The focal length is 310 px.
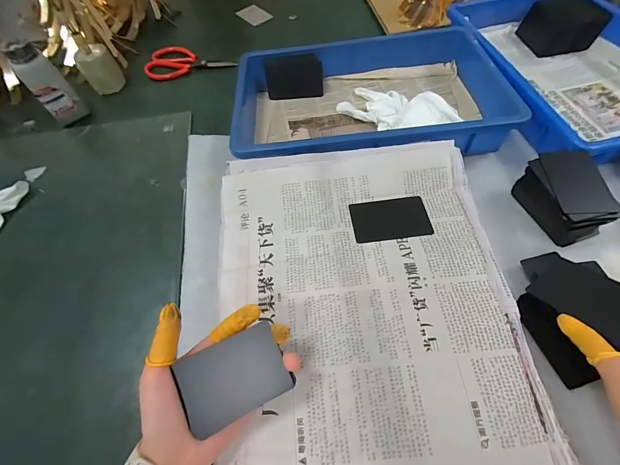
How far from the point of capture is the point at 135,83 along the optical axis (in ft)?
1.862

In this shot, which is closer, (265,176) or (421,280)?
(421,280)

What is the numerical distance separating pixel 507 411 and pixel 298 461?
0.175 metres

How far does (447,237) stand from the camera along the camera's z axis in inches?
13.00

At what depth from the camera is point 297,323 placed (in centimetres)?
29.5

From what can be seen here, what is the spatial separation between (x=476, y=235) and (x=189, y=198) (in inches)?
14.15

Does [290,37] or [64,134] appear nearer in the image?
[64,134]

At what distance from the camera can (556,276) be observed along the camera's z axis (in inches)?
12.22

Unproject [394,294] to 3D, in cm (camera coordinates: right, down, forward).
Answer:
(8.3, 6.1, 30.0)

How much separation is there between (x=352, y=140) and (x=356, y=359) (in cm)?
25.9

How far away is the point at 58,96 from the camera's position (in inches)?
18.65

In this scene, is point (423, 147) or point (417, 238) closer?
point (417, 238)

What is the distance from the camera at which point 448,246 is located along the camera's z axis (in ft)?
1.057

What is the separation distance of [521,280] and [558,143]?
0.189 metres

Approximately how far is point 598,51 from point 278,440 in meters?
0.738

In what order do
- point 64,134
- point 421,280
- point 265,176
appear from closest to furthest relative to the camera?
point 421,280 → point 265,176 → point 64,134

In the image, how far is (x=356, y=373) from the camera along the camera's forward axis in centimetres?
26.8

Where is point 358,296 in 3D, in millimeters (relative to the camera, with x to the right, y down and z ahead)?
(47, 63, 300)

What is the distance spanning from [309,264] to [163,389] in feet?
0.545

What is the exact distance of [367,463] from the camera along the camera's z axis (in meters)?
0.239

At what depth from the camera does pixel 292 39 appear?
2.006ft

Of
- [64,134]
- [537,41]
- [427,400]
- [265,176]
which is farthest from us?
[537,41]

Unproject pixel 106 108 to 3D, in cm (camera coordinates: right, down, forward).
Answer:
(-35.7, -21.8, 53.8)
